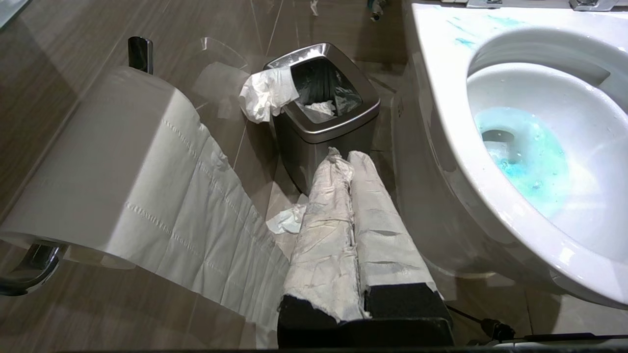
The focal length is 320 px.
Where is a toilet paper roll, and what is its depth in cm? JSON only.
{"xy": [113, 161], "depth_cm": 16.0}
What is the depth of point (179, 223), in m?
0.201
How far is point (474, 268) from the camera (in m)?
0.683
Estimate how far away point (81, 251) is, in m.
0.152
